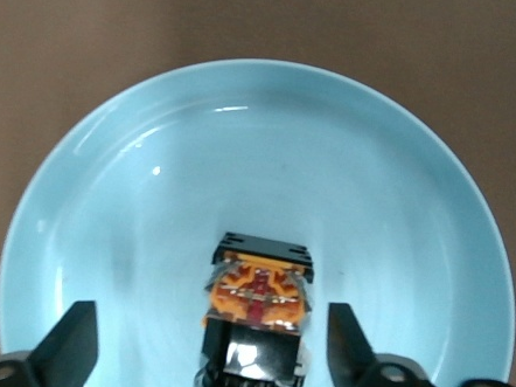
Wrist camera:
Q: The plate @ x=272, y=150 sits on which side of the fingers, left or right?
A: right
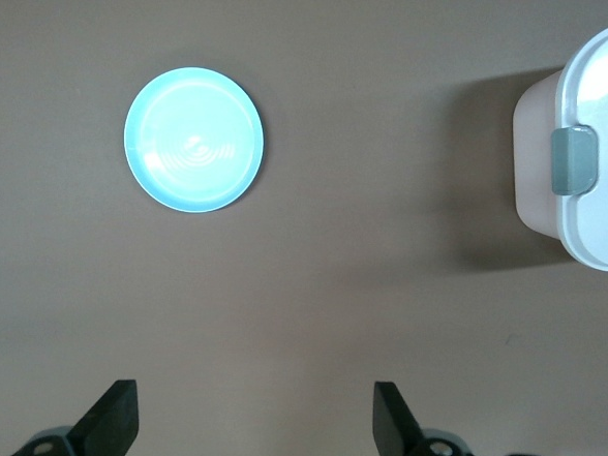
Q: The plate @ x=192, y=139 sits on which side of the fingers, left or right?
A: left
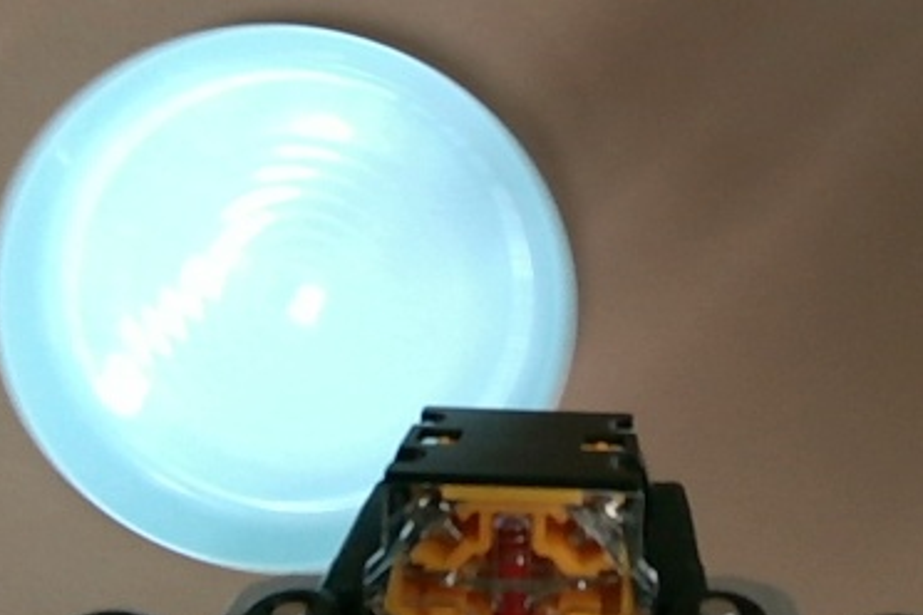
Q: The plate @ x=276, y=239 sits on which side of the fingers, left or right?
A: left
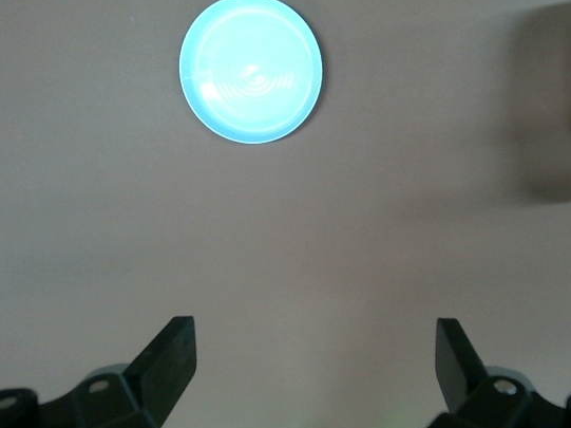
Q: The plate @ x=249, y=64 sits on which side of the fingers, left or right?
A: left
